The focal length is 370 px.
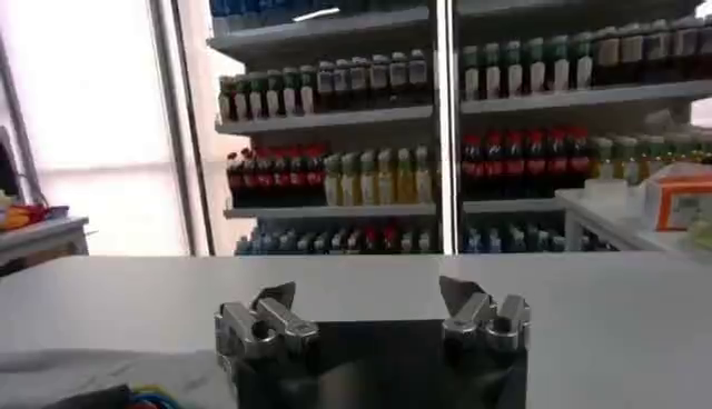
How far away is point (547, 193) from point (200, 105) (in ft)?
6.34

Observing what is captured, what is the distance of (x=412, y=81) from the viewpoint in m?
1.37

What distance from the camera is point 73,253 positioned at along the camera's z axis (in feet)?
4.25

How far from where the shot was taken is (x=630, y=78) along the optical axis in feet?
4.11

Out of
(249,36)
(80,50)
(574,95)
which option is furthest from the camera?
(80,50)

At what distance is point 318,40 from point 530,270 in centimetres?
127.5

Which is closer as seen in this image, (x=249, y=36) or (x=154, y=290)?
(x=154, y=290)

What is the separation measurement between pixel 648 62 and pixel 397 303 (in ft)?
4.30

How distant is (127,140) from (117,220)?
55.9 centimetres

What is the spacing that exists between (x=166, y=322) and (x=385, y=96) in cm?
116.4

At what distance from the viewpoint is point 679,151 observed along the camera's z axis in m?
1.21

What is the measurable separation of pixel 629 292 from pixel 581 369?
7.86 inches

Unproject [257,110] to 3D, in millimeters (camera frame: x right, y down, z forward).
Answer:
(-419, -412, 1500)

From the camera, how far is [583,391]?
1.012 ft

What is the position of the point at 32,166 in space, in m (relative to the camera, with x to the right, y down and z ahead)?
(-2.273, -0.316, 2.530)

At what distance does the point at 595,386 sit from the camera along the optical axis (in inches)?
12.39

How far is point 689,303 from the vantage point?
1.432 ft

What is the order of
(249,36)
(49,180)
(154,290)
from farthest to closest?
1. (49,180)
2. (249,36)
3. (154,290)

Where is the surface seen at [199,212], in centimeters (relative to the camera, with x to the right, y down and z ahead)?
(-101.6, 0.7, 232.5)

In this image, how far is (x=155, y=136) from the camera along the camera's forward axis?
2303 mm

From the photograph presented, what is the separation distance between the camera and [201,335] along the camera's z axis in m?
0.44

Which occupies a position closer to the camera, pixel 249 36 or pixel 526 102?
pixel 526 102

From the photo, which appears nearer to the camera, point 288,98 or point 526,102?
point 526,102
